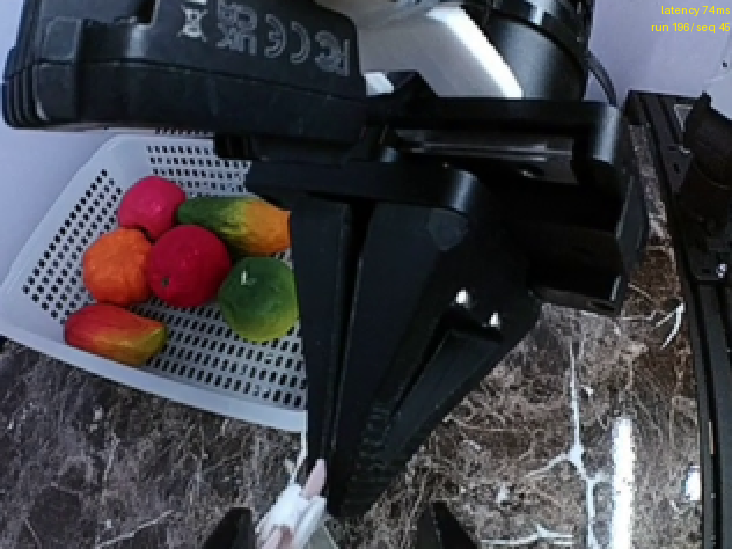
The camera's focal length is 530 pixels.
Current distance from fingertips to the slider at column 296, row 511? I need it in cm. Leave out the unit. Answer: 2.5
